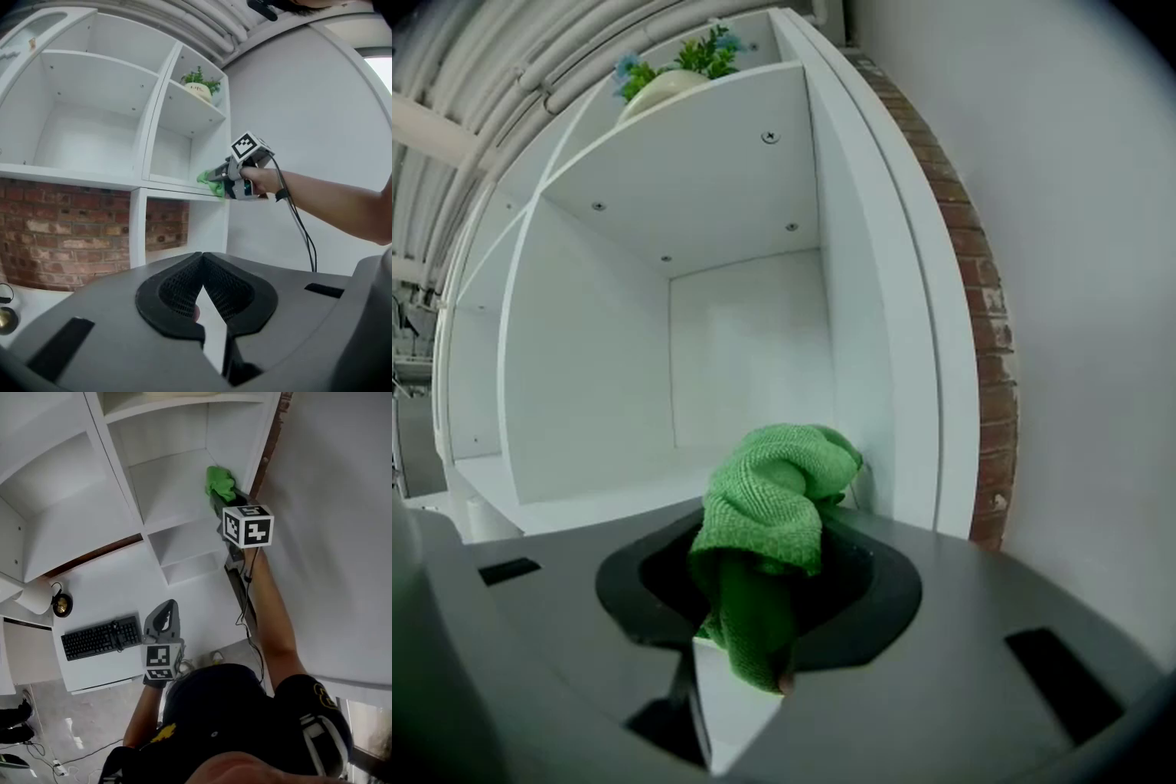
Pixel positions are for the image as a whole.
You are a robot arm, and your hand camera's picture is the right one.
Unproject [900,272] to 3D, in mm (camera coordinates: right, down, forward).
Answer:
(41, -41, 71)

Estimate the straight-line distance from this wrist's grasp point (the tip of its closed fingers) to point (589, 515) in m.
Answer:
0.141

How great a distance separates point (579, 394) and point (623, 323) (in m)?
0.108

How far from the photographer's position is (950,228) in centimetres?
33.1

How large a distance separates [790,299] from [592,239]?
0.862 ft

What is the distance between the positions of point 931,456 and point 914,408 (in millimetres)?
18

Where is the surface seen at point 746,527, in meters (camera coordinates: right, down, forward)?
(-0.013, 0.049, 0.076)

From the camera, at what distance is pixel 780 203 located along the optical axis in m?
0.209

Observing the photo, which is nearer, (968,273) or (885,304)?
(885,304)

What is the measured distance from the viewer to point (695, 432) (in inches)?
13.10

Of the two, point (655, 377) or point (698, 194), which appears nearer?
point (698, 194)

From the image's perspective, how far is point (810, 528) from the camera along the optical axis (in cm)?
8.0

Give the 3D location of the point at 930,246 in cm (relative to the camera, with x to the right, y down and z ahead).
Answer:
(5.5, -5.3, 7.0)

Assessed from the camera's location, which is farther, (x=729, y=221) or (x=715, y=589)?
(x=729, y=221)

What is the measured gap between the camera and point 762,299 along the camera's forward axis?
0.316m

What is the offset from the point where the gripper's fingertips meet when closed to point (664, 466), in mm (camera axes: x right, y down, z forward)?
(-130, 40, 146)

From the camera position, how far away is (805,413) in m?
0.310

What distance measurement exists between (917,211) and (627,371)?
310mm

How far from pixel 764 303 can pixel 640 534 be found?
1.008ft

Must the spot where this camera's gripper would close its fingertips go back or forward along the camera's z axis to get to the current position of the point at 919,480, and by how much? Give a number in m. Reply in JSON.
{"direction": "back", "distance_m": 0.036}

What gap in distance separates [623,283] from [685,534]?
12.05 inches

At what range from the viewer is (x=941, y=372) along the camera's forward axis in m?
0.071

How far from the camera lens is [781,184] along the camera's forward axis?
0.600ft

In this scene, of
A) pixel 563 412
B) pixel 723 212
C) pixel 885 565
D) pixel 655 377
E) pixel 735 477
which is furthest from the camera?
pixel 655 377

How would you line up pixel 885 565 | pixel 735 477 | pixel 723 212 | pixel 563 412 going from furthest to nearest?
pixel 723 212
pixel 563 412
pixel 735 477
pixel 885 565

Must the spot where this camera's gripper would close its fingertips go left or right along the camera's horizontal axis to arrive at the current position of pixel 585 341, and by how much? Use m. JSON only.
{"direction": "left", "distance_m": 0.191}

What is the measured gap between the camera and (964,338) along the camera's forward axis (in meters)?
0.069
